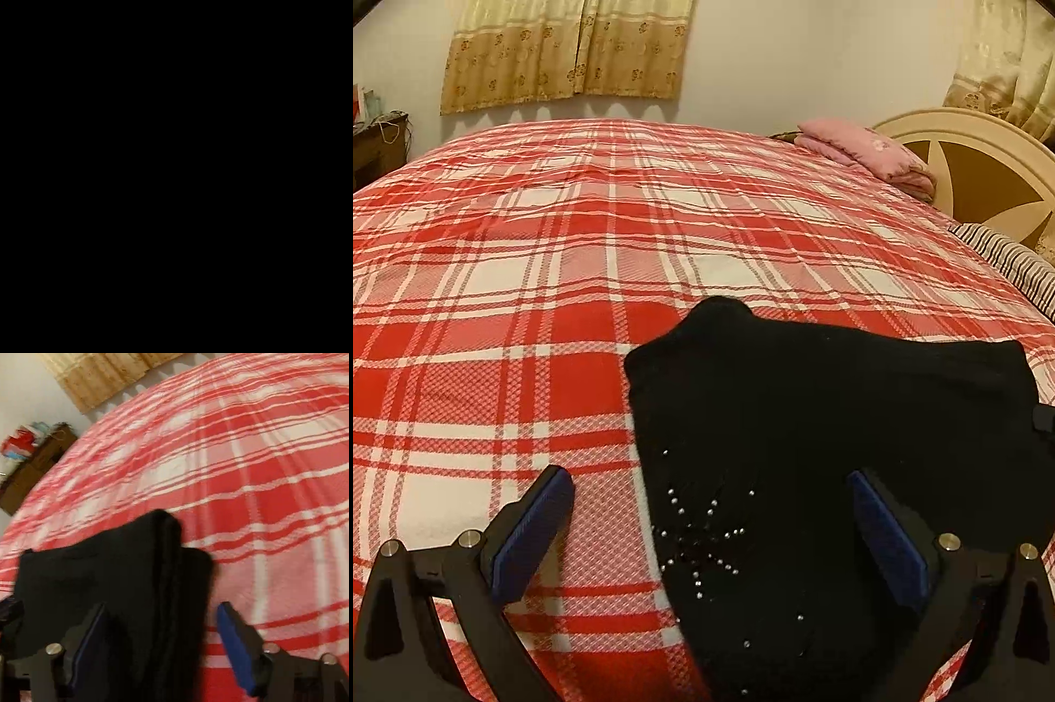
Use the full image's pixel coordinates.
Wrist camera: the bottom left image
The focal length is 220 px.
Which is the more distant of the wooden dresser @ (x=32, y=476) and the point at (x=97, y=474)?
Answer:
The wooden dresser @ (x=32, y=476)
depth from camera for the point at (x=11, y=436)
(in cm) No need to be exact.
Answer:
182 cm
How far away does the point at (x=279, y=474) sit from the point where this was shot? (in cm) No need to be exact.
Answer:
16 cm
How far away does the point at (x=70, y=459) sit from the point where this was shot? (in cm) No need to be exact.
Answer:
78 cm
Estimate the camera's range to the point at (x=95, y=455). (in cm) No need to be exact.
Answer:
56 cm
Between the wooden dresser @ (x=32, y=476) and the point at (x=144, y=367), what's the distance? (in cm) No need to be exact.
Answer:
149 cm
